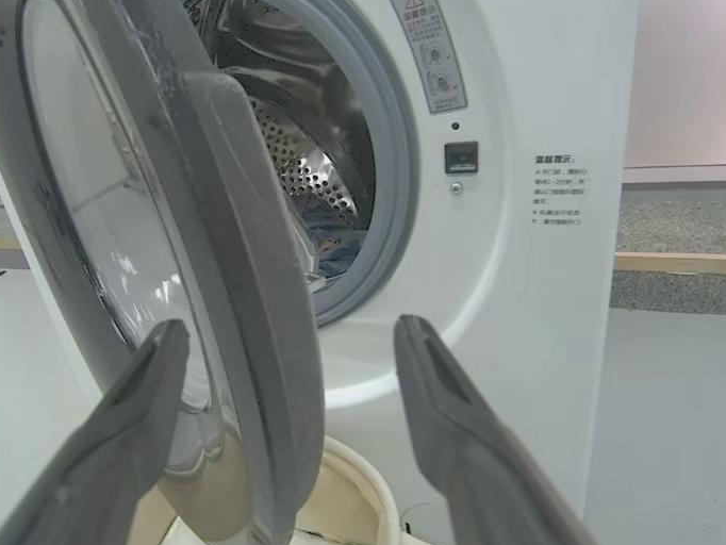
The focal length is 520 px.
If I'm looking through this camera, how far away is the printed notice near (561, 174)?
roughly 32.1 cm
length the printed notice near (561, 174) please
roughly 4.7 cm
